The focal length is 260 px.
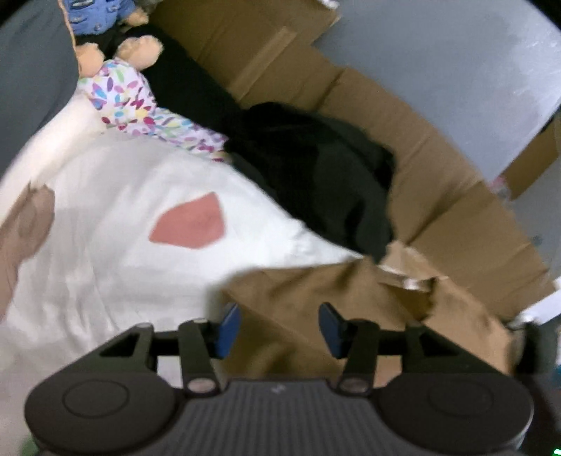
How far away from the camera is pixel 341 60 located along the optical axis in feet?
1.094

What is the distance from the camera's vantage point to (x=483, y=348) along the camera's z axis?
0.394 metres

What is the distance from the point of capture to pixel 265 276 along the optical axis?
0.261 meters

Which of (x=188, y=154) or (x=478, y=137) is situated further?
(x=478, y=137)

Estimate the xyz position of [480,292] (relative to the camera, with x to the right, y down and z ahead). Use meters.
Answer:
(0.495, 0.108, 0.492)

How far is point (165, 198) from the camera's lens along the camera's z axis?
22.9 cm

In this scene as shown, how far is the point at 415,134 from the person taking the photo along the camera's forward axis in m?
0.352

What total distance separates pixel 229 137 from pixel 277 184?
0.354ft

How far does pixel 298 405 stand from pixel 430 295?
44.1cm

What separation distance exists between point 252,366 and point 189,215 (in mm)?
154

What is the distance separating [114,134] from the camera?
23.3cm

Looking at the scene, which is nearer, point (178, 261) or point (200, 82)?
point (178, 261)

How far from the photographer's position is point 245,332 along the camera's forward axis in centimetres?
23.3

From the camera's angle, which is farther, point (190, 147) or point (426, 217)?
point (426, 217)

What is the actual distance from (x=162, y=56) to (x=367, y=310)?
0.498m

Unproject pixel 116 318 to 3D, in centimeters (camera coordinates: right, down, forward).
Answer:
(-13.8, 5.9, 18.3)

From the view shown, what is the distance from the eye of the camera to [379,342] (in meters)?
0.086
